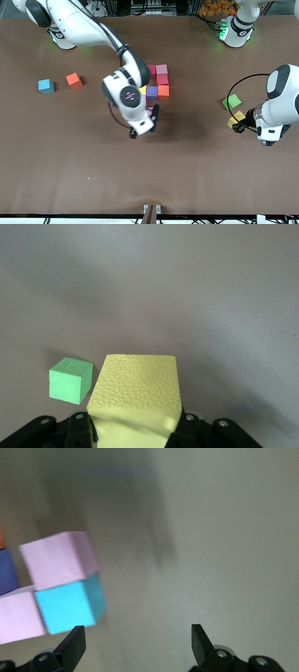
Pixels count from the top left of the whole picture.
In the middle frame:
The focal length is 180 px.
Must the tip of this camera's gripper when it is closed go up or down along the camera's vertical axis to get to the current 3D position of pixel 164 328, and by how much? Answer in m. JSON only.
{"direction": "up", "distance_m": 0.080}

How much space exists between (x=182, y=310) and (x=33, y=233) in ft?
0.953

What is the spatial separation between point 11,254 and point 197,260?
12.86 inches

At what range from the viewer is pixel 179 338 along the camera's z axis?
14.00 inches

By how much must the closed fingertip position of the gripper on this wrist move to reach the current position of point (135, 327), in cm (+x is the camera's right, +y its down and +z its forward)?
(-2.0, -8.2, 18.8)

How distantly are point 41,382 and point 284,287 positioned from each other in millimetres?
524

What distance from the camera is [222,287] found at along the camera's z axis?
323 mm

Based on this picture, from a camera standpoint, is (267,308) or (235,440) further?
(267,308)

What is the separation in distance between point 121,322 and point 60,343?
0.451 feet

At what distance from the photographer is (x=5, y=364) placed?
1.275 feet

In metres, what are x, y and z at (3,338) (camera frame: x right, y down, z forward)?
(-0.304, 0.001, 0.369)

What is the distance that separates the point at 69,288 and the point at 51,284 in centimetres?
3.3

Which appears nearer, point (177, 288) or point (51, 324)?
point (177, 288)

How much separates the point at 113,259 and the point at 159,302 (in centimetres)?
11.0

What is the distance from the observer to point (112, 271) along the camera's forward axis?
321 millimetres

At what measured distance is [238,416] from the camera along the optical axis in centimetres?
41.0

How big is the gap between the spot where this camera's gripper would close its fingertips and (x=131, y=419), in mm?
52

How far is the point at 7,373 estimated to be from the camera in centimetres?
39.5

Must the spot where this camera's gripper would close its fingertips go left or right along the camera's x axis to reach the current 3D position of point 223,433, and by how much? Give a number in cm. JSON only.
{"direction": "right", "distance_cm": 5.0}

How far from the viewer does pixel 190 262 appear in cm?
31.1

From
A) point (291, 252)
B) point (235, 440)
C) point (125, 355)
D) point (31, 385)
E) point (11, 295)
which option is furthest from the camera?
point (31, 385)

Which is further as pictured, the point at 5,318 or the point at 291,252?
the point at 5,318

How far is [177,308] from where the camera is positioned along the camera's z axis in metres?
0.337

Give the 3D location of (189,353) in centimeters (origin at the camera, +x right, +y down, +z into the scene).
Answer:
(7.7, 3.2, 36.6)

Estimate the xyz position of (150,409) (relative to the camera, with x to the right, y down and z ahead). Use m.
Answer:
(0.000, 0.044, 0.110)

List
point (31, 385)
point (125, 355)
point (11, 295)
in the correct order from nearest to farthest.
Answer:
point (125, 355)
point (11, 295)
point (31, 385)

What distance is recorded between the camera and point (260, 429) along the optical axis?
420 mm
